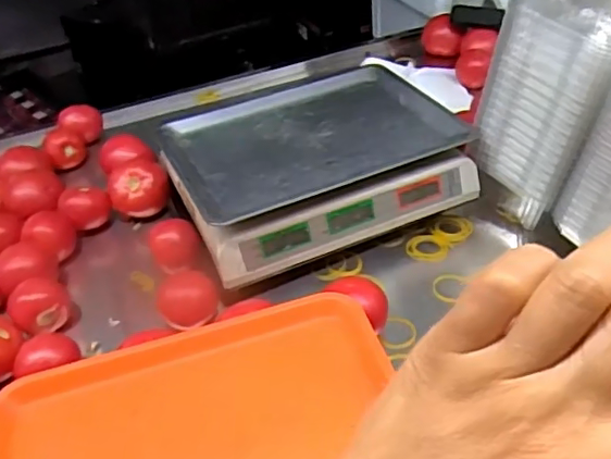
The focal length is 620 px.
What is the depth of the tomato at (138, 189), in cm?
80.6
